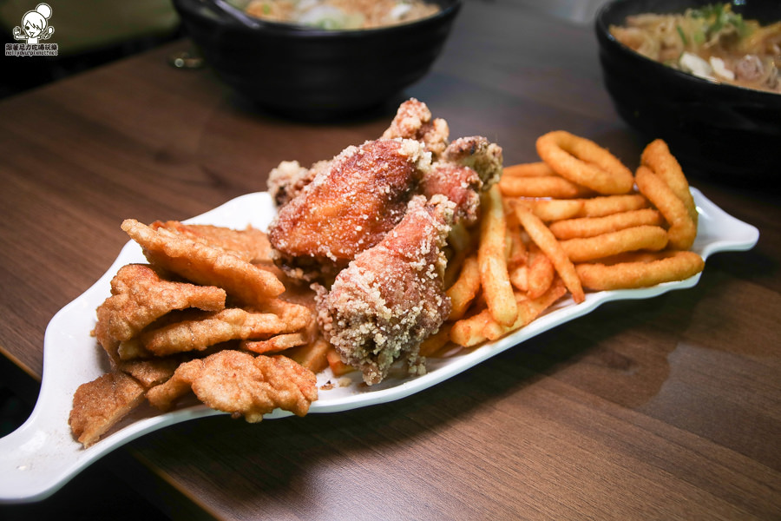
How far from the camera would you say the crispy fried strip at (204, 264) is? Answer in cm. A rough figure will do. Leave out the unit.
37

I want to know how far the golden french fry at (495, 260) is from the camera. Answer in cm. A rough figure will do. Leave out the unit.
43

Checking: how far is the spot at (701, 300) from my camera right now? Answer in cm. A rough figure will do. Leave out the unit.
50

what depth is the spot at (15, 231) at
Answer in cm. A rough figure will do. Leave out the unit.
53

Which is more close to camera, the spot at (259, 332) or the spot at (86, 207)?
spot at (259, 332)

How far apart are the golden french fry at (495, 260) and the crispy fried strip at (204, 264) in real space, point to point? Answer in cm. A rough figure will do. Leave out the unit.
16

